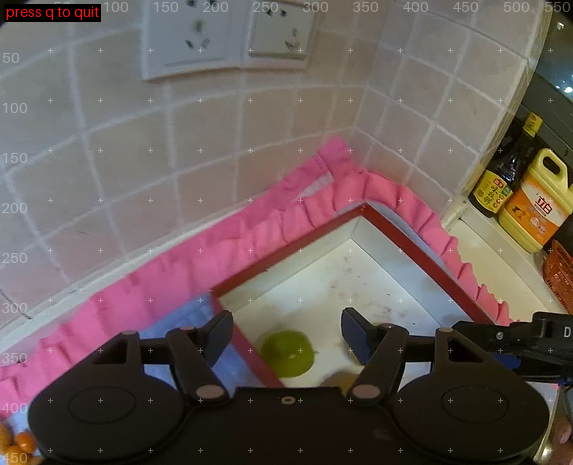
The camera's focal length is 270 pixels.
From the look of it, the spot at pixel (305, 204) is 36.3 centimeters from the camera.
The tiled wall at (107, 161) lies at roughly 17.5 centimeters from the camera.
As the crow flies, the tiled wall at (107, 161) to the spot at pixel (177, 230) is 12.6 centimeters.
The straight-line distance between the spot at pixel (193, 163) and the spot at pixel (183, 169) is 1.1 centimeters.
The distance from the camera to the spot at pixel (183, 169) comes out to 24.0 centimeters.
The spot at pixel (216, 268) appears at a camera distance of 29.0 centimeters.
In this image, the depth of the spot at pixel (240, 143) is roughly 26.8 centimeters.
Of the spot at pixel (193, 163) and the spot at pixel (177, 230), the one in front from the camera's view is the spot at pixel (193, 163).
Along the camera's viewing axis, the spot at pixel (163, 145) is 20.6 centimeters out.
